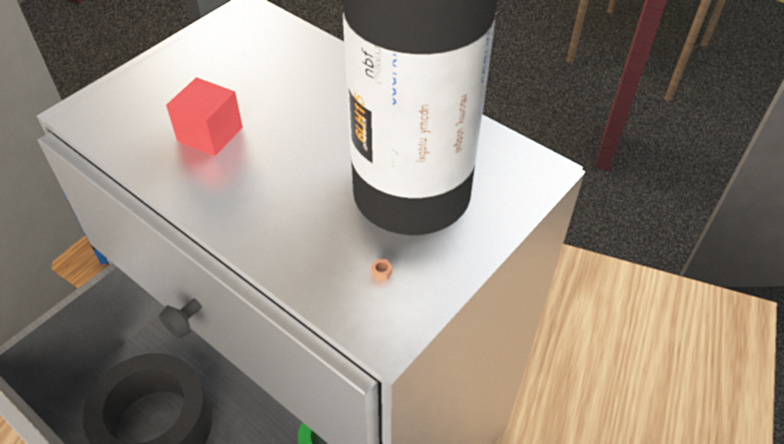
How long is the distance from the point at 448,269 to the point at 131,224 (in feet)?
0.810

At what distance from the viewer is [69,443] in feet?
2.347

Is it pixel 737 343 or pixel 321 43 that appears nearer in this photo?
pixel 321 43

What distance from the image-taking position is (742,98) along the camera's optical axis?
2560 millimetres

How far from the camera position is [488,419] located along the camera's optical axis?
0.763 meters

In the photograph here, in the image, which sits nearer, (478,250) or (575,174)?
(478,250)

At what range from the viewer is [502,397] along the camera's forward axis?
29.98 inches

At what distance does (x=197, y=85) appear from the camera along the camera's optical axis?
1.814ft

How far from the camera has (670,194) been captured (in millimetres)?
2265

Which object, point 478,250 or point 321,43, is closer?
point 478,250

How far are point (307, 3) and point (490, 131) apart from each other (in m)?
2.519

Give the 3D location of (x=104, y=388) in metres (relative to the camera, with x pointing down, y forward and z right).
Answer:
(0.161, 0.701, -0.279)

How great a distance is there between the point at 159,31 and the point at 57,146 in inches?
94.60

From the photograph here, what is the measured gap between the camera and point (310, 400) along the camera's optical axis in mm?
523

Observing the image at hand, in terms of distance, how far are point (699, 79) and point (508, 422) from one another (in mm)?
2142

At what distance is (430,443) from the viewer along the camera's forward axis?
59.9 centimetres

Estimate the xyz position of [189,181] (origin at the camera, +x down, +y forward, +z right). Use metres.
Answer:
(-0.030, 0.539, -0.151)
